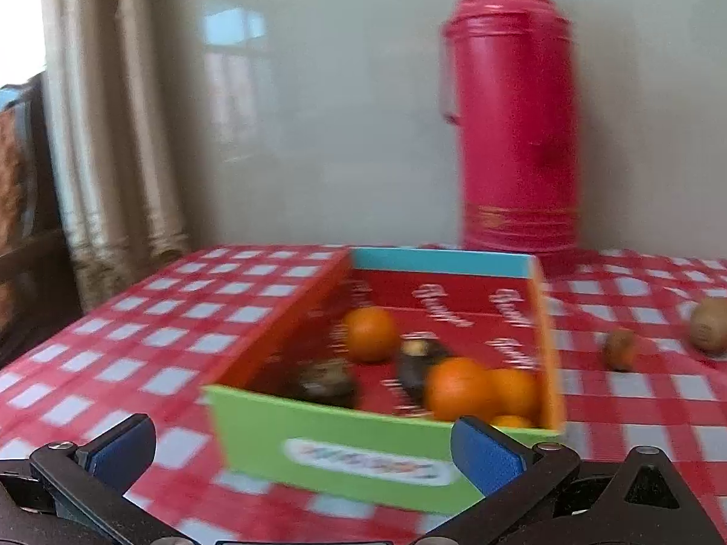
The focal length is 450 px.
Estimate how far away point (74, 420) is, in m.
0.293
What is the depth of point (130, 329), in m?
0.439
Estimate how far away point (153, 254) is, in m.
0.724
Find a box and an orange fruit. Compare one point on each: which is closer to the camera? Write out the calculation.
Box: pixel (383, 452), depth ≈ 18.5 cm
Orange fruit: pixel (370, 326), depth ≈ 31.7 cm
Depths: 18.5 < 31.7
Closer to the camera: box
